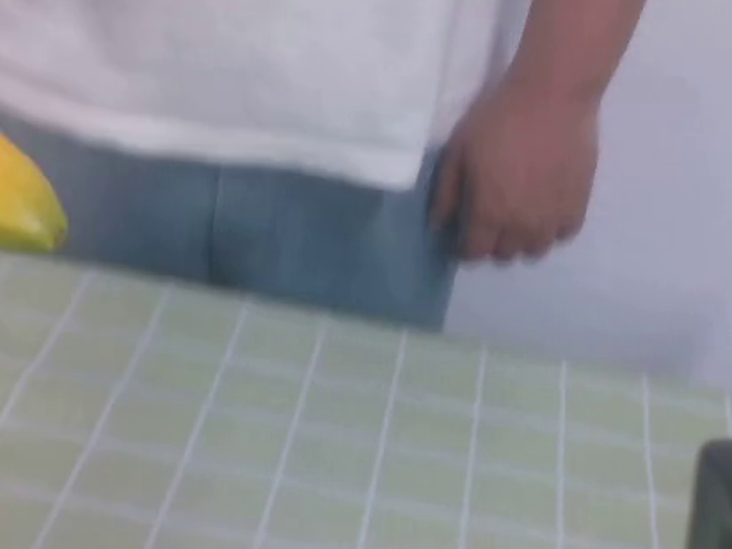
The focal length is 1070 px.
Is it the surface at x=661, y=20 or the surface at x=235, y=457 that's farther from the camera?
That's the surface at x=661, y=20.
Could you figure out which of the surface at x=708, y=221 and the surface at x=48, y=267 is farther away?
The surface at x=708, y=221, it's more distant.
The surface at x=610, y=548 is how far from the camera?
The camera is 53.0 centimetres from the surface at x=610, y=548.
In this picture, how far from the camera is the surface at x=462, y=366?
Somewhere near 62.7 centimetres.
